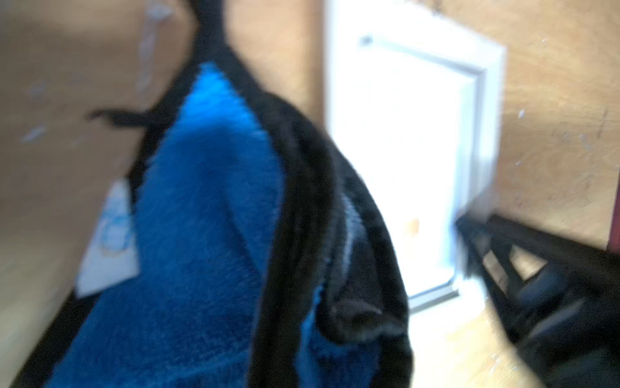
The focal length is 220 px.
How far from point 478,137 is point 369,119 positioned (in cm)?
10.3

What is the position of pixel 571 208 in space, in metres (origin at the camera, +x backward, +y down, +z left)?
(-0.303, 0.018, -0.361)

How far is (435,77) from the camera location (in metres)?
0.145

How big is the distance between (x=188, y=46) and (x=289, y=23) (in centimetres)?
4.7

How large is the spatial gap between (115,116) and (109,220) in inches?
1.46

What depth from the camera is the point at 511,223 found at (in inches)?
5.71

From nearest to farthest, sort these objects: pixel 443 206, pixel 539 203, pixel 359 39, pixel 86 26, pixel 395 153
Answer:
1. pixel 86 26
2. pixel 359 39
3. pixel 395 153
4. pixel 443 206
5. pixel 539 203

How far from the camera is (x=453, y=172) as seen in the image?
0.551 feet

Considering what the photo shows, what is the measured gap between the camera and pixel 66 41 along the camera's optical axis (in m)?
0.076

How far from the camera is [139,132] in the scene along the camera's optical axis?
0.083 metres

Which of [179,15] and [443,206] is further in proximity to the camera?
[443,206]

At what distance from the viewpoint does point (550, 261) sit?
119 mm

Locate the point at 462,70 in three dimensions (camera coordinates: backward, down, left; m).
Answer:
(-0.154, -0.082, -0.106)

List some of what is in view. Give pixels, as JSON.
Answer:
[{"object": "bright blue cloth", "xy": [201, 219]}]

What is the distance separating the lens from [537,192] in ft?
0.818

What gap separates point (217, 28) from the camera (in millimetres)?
92

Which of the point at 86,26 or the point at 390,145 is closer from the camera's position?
the point at 86,26

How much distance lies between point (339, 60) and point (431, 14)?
0.079 meters
